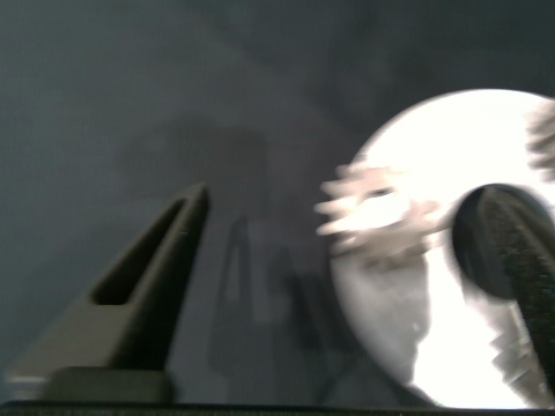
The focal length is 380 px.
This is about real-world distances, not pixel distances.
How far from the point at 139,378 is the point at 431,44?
186 millimetres

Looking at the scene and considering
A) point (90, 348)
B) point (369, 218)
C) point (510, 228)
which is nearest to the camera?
point (90, 348)

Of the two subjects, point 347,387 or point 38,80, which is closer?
point 347,387

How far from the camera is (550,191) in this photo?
0.496 feet

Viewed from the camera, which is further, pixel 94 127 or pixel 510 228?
pixel 94 127

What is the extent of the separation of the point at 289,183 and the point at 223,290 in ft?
0.18

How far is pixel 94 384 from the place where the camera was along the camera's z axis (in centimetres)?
6.4

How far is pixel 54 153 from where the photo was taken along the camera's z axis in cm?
19.1

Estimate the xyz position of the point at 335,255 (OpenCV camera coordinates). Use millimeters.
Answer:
(26, 21, 163)

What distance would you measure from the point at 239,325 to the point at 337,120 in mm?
103

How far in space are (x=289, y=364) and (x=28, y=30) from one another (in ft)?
0.70

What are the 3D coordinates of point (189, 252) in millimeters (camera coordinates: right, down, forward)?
(-24, 12, 108)

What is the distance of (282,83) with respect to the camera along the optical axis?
0.602 ft

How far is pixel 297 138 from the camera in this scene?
17.7 cm

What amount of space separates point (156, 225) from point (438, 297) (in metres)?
0.11

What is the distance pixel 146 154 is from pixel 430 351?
0.509 feet

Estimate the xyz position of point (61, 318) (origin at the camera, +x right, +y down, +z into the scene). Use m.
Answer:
(-0.042, 0.022, 0.078)

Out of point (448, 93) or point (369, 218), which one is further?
point (448, 93)

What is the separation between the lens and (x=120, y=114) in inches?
7.51

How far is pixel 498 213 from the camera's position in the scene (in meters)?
0.11

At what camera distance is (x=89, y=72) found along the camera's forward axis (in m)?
0.20

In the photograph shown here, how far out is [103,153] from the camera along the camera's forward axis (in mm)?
188

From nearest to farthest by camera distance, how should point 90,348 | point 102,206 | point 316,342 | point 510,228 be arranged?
point 90,348 < point 510,228 < point 316,342 < point 102,206
